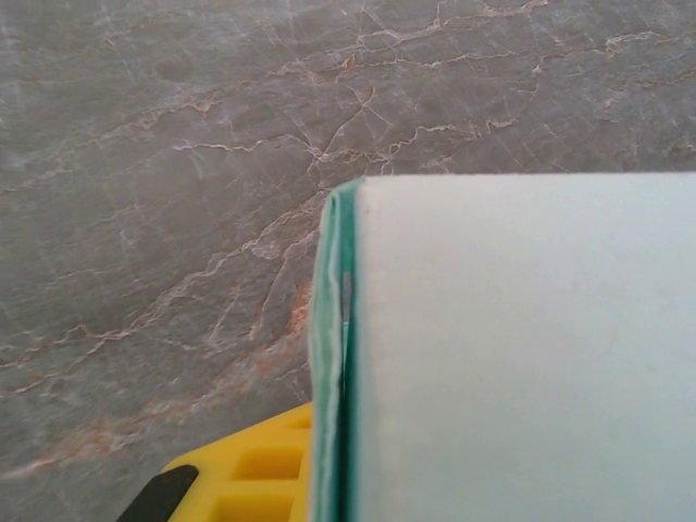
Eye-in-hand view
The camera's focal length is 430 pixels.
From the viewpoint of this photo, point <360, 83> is 194 millimetres away.
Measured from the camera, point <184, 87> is 181 millimetres away.
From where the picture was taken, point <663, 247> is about 43 millimetres away.
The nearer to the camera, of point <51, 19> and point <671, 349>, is point <671, 349>.
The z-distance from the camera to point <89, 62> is 179 millimetres.
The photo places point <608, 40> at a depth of 227 millimetres.
